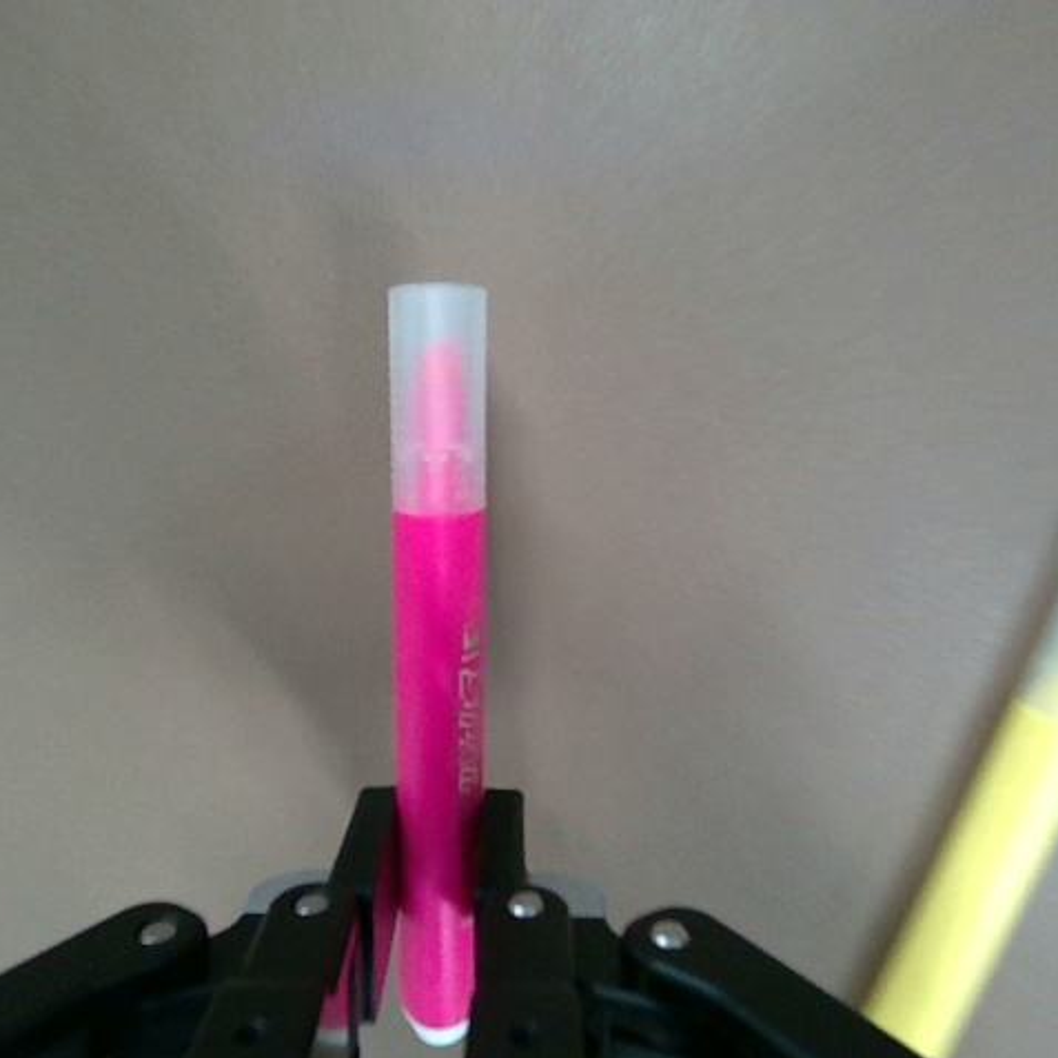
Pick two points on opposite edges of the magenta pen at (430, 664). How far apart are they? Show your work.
Real size ≈ 1.4 cm
Endpoints: (395, 664), (482, 664)
Size in pixels = 482 - 395 = 87 px
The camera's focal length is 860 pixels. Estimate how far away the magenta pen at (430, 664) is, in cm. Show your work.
Depth = focal length * real size / size in pixels = 860 * 1.4 / 87 = 13.8 cm
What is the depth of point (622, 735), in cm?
17.7
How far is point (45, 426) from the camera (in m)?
0.18
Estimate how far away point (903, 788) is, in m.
0.17
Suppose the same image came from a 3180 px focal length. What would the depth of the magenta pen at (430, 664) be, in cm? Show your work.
Depth = focal length * real size / size in pixels = 3180 * 1.4 / 87 = 51.2 cm
